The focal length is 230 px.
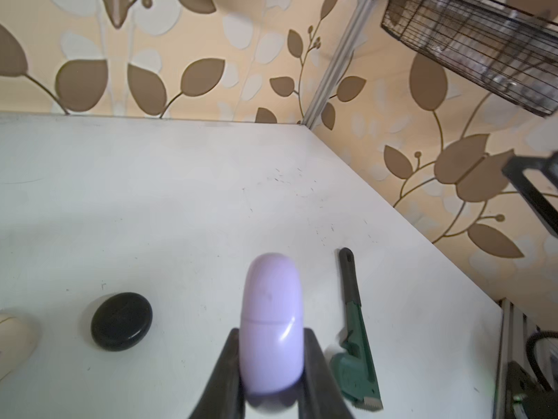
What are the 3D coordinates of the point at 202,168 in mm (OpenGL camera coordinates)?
(-145, 71, -435)

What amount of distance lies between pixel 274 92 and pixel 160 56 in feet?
1.07

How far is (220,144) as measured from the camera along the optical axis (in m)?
0.51

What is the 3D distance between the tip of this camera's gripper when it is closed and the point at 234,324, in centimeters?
19.8

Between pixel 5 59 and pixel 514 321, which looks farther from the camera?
pixel 514 321

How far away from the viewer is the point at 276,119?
0.76m

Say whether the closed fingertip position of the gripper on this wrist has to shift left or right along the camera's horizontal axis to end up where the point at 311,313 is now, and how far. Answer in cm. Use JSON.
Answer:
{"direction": "right", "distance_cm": 4.8}

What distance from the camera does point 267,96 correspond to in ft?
2.22

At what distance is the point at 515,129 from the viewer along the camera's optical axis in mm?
522

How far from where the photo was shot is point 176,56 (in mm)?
458

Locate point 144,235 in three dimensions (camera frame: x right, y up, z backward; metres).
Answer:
(-0.174, -0.031, -0.297)

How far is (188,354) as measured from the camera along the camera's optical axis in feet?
0.77

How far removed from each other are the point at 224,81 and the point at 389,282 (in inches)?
21.50

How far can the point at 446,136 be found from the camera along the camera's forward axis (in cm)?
60.7

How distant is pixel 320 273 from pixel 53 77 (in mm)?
523

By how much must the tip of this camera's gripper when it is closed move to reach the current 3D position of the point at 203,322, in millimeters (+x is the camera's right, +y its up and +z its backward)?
(-81, -67, -163)

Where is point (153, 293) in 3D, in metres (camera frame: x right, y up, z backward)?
(-0.140, -0.088, -0.255)

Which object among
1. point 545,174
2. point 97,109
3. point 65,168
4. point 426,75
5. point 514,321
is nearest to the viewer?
point 545,174

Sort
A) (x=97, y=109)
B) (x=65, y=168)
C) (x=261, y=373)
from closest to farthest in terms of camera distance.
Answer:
1. (x=261, y=373)
2. (x=65, y=168)
3. (x=97, y=109)

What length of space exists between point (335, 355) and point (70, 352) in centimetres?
26.7

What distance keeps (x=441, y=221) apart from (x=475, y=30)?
409 millimetres

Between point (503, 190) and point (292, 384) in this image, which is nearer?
point (292, 384)

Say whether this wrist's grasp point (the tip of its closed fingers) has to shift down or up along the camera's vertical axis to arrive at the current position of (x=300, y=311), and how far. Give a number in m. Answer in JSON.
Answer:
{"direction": "up", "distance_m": 0.021}

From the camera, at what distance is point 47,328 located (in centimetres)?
20.0

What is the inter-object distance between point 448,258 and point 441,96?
397mm

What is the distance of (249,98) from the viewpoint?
63.9cm
